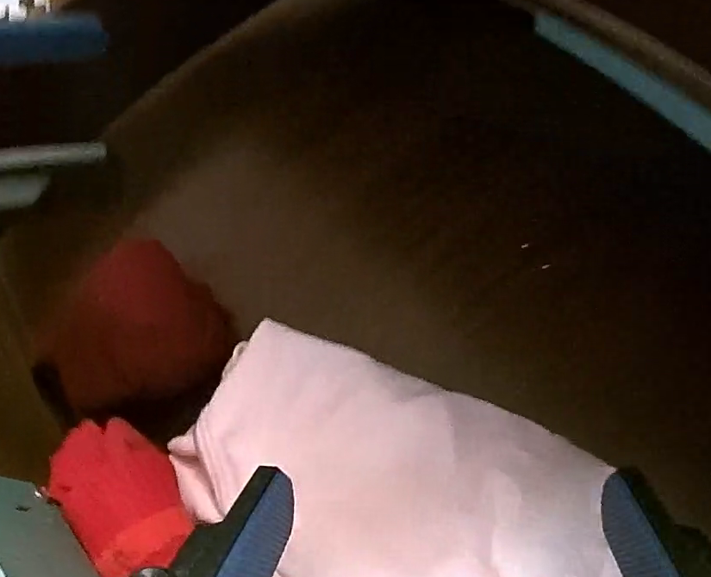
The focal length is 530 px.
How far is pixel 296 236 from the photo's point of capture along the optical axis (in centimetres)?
19.9

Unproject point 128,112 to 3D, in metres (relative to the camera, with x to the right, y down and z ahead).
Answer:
(-0.124, -0.095, 0.257)

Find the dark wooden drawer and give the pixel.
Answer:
(525, 156)

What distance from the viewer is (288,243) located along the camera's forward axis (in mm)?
198

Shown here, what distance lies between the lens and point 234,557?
0.279ft

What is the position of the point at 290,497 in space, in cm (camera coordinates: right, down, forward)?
(-1.6, 4.8, 11.6)

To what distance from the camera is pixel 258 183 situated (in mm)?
214

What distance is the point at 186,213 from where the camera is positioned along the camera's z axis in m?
0.217

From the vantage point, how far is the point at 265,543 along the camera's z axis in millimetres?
100

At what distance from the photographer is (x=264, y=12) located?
268mm

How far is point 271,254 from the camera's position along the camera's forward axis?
198mm

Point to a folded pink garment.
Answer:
(429, 518)
